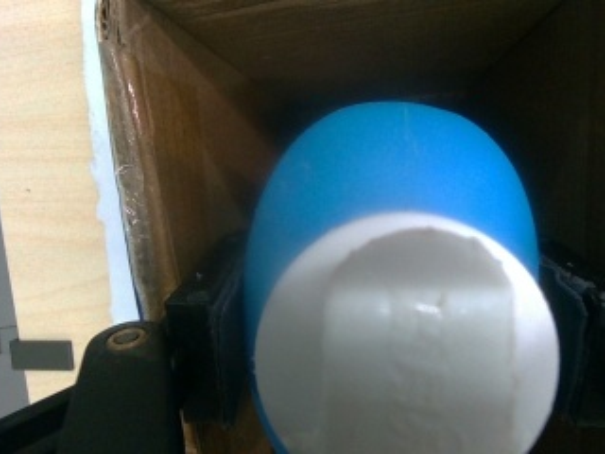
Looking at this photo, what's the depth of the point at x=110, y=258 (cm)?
27.9 centimetres

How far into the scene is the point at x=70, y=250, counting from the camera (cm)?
28.9 centimetres

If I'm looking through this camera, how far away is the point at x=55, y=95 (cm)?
27.7 centimetres

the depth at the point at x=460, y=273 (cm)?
5.5 centimetres

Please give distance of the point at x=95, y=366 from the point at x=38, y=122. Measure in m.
0.272 metres

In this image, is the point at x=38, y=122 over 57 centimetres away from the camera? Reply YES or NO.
NO

